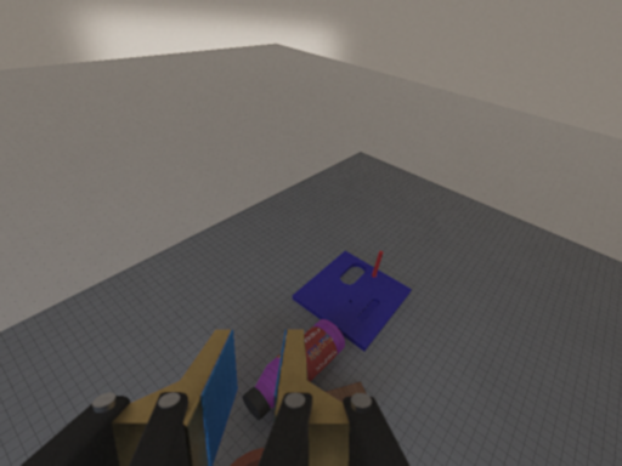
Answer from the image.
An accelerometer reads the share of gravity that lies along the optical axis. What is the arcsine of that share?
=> 39 degrees
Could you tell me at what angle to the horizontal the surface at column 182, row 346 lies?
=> 0 degrees
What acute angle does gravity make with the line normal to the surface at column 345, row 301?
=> 0 degrees
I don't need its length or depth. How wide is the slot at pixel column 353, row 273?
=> 2.6 cm
